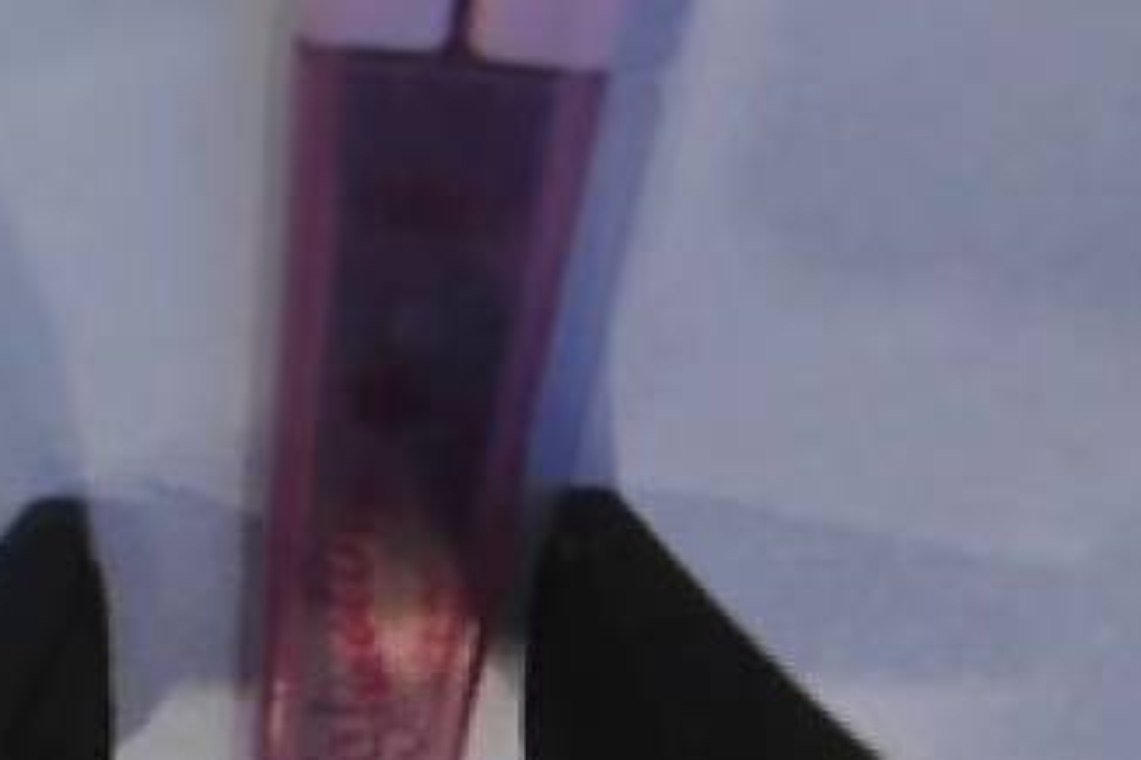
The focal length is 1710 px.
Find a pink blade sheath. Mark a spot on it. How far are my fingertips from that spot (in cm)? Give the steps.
Where the fingertips would meet: pixel (310, 546), depth: about 12.1 cm
Pink blade sheath: pixel (439, 162), depth: about 10.2 cm
Forward = object depth - fingertip depth = 10.2 - 12.1 = -1.9 cm
Right of the fingertips: about 0.8 cm
Down from the fingertips: about -2.7 cm
Total distance = sqrt(forward^2 + right^2 + down^2) = sqrt((-1.9)^2 + 0.8^2 + (-2.7)^2) = 3.4 cm
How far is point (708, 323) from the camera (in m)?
0.114
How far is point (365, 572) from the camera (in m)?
0.114
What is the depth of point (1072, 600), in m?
0.121
